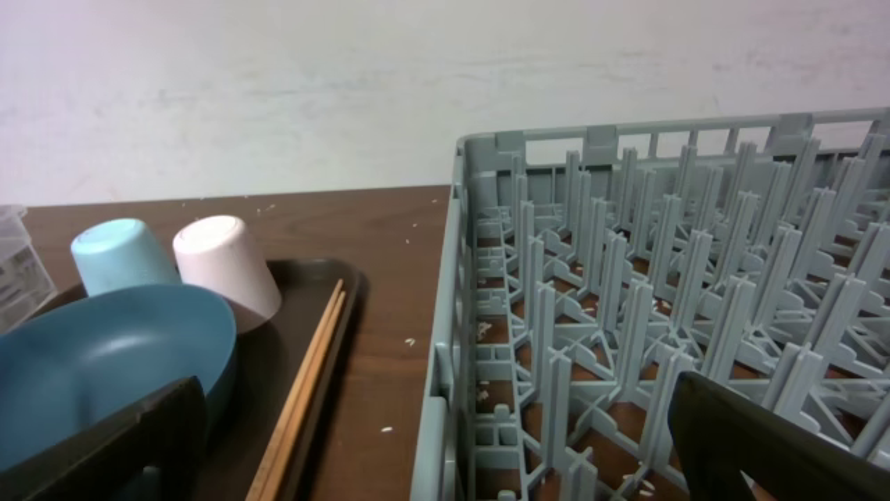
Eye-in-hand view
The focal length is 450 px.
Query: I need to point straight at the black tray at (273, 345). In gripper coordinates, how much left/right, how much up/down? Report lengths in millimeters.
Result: Left by 136 mm, down by 150 mm
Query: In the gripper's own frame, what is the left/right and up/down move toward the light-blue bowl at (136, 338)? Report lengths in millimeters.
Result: Left by 246 mm, down by 145 mm
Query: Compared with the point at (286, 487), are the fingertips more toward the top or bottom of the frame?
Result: Top
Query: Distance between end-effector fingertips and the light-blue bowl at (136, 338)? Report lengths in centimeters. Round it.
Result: 36 cm
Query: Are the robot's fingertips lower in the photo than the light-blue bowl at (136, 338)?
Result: Yes
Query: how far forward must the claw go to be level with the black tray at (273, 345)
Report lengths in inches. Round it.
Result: 9 in
